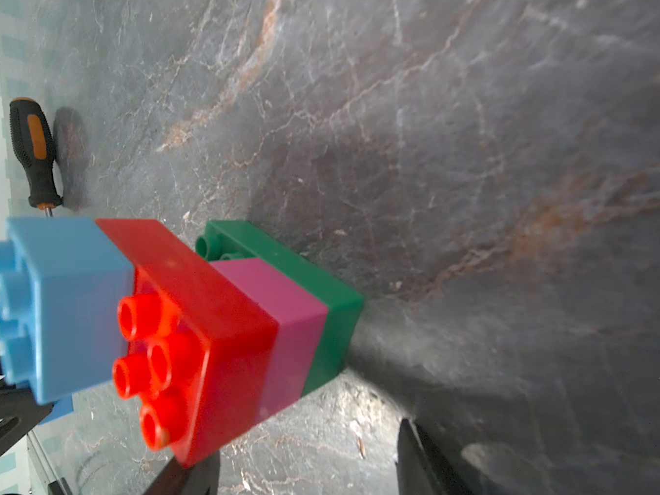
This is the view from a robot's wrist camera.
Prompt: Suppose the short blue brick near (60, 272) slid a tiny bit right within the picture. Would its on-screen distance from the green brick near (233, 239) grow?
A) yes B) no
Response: B

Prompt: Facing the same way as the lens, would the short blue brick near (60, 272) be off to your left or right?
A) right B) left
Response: B

